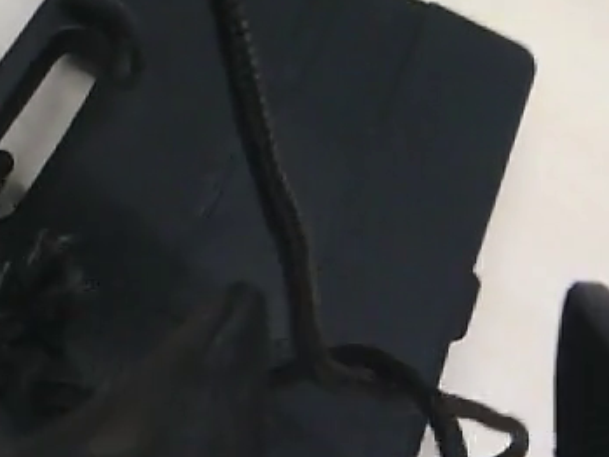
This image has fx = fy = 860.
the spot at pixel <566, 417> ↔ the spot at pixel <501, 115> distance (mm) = 295
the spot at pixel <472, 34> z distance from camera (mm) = 394
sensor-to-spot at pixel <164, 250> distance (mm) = 332
